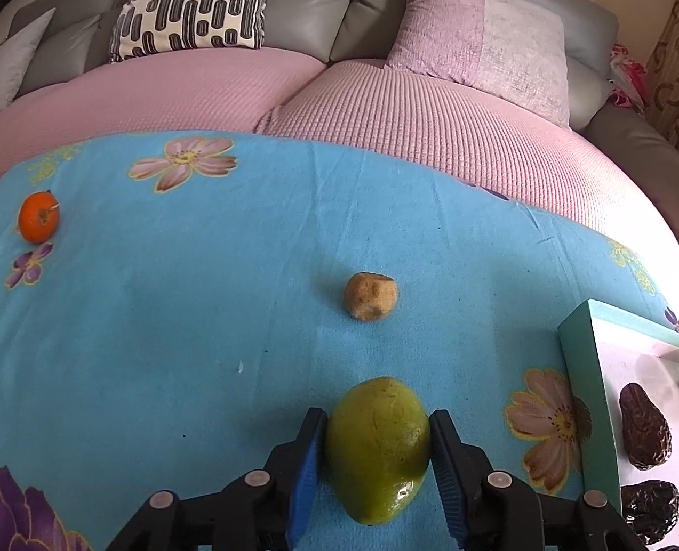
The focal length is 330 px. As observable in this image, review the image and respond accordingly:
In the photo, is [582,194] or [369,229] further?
[582,194]

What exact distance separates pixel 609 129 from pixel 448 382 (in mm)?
928

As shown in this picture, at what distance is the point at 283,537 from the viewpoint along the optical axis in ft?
0.182

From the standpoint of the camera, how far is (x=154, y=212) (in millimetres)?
186

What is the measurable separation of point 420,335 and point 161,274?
139 mm

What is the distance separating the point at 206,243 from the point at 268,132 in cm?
21.8

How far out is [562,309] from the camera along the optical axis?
186 mm

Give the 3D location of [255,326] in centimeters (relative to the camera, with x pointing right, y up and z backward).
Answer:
(-3.9, -2.2, -14.6)

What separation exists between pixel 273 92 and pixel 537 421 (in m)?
0.510

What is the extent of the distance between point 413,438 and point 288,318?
3.20 inches

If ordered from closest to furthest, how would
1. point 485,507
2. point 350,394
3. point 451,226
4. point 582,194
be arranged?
point 485,507, point 350,394, point 451,226, point 582,194

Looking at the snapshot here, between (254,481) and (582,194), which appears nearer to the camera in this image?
(254,481)

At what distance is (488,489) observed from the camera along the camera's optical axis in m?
0.061

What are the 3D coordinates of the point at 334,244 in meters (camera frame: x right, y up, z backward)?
(-0.003, 0.017, -0.186)

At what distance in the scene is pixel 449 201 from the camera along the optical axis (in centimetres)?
23.5

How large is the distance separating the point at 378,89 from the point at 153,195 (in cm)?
34.8

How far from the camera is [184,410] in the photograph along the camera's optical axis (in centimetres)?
11.5

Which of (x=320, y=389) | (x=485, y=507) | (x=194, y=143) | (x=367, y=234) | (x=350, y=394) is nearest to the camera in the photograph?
(x=485, y=507)

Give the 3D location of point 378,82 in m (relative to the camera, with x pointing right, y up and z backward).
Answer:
(0.050, 0.300, -0.439)

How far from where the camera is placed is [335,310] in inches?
6.21

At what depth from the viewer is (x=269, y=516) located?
6.1 centimetres

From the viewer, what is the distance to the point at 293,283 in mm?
165

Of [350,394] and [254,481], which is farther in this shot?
[350,394]
